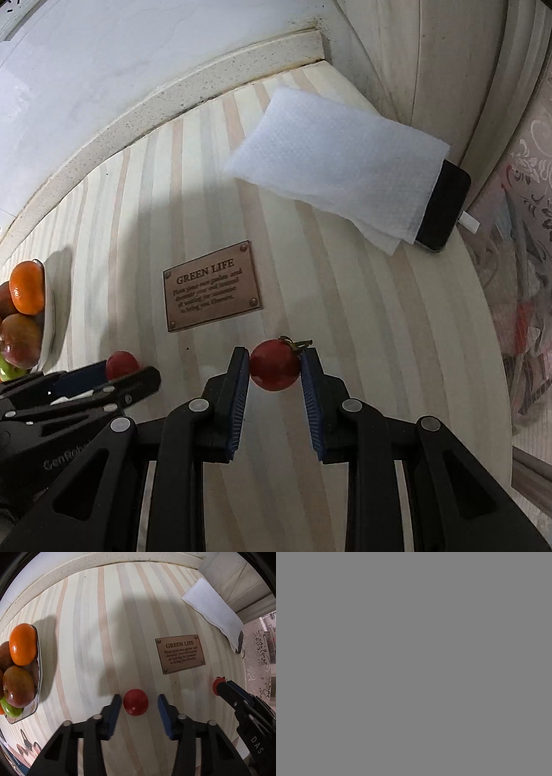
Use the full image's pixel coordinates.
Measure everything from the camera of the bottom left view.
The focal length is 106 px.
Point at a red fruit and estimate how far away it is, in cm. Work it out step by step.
Pixel: (135, 702)
Endpoints: (135, 688), (135, 716)
Apparent span = 716 − 688 = 28 px
True span ≈ 3.1 cm
Distance from the camera = focal length × true span / apparent span = 106 × 3.1 / 28 = 11.7 cm
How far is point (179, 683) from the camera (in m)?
0.139
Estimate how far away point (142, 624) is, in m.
0.139
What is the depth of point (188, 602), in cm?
14.2
